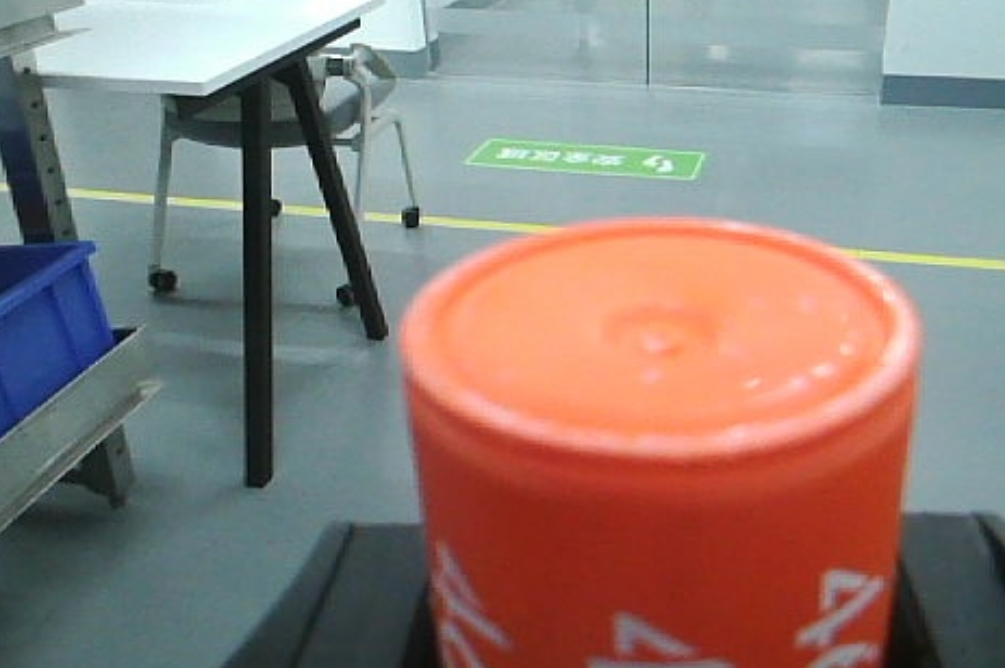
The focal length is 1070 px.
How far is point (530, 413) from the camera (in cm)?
7.5
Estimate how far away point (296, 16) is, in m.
1.940
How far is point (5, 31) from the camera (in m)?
1.323
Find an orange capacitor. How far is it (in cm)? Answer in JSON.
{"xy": [663, 528], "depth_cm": 7.2}
